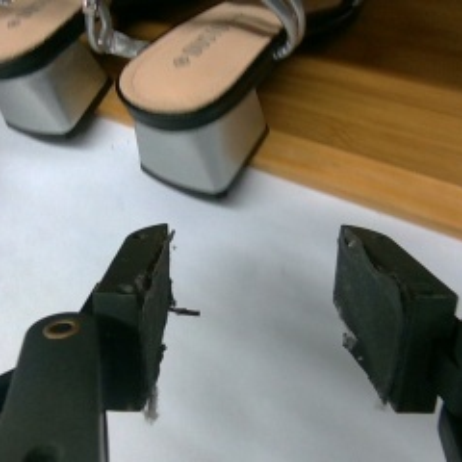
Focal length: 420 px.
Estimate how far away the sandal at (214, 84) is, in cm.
18.2
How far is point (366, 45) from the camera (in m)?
0.238
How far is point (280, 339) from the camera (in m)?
0.174
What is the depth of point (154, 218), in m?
0.212
